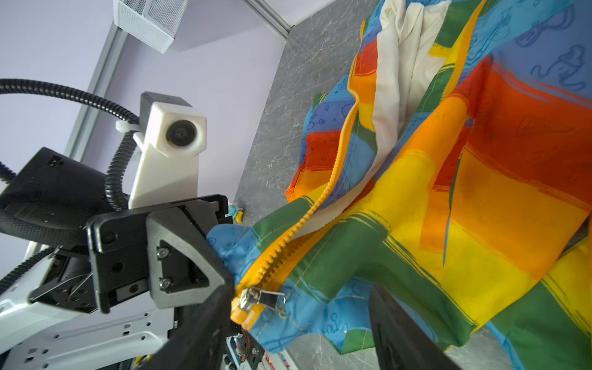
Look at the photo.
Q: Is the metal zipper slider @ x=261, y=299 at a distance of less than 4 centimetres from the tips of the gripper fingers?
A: Yes
